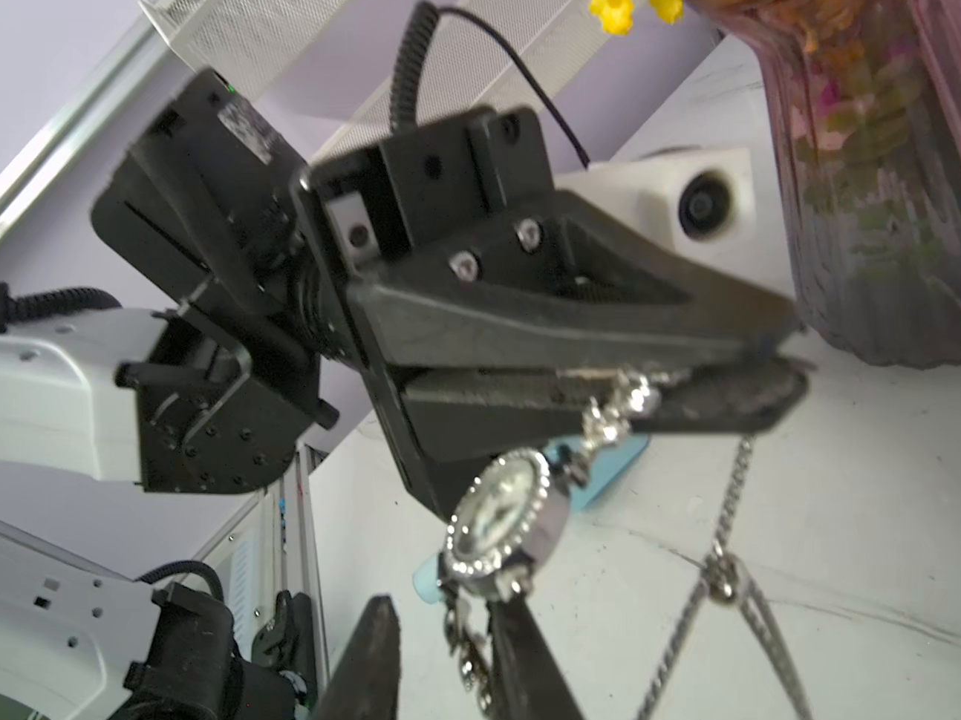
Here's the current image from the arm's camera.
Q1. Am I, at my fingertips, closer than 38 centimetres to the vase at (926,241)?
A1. Yes.

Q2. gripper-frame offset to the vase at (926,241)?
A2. 20.8 centimetres to the right, 2.5 centimetres up, 14.8 centimetres forward.

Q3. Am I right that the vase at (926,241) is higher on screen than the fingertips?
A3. Yes.

